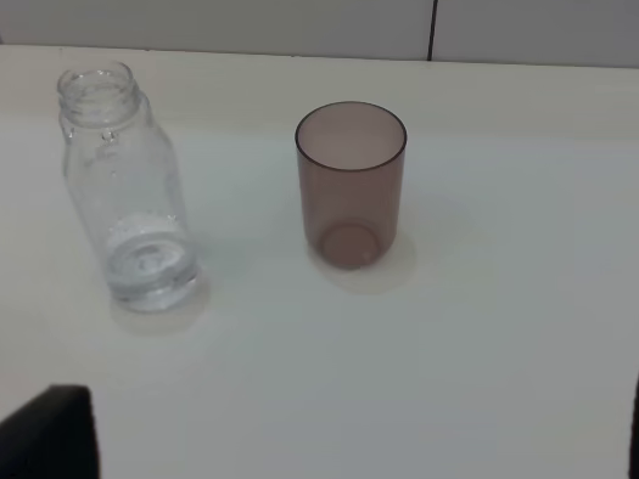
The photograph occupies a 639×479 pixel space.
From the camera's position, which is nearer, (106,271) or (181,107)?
(106,271)

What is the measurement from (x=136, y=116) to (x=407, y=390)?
22.9 centimetres

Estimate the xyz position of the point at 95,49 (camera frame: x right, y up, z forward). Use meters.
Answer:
(-0.218, 0.186, 0.732)

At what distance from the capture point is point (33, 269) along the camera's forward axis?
529 millimetres

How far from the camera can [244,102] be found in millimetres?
666

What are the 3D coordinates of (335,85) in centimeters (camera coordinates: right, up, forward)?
(1.5, 14.3, 68.6)

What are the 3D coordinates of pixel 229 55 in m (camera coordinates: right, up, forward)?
(-0.087, 0.179, 0.721)

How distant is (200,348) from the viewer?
0.484 meters

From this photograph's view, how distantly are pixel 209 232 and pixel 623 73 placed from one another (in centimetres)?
42.5

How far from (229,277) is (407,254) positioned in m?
0.128

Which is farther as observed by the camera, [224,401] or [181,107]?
[181,107]

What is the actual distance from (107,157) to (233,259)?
0.495ft

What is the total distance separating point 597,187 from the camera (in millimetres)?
583

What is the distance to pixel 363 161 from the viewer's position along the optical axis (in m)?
0.522

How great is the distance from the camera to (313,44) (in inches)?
28.15

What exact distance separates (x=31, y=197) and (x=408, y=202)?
290 millimetres

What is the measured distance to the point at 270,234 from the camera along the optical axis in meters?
0.552

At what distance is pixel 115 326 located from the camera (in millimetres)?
497

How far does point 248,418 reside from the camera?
449 mm

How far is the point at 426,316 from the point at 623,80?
1.145 ft

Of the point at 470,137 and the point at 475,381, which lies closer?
the point at 475,381
